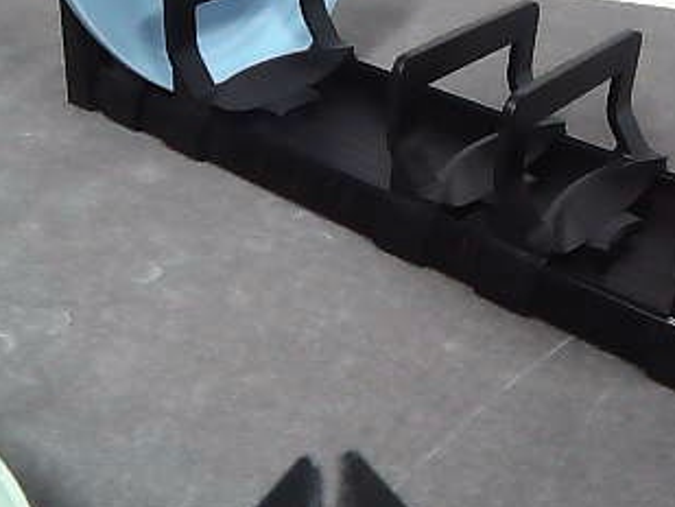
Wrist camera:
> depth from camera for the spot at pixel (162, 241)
390 mm
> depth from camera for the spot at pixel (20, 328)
337 mm
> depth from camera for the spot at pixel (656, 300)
373 mm
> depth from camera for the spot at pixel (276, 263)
383 mm
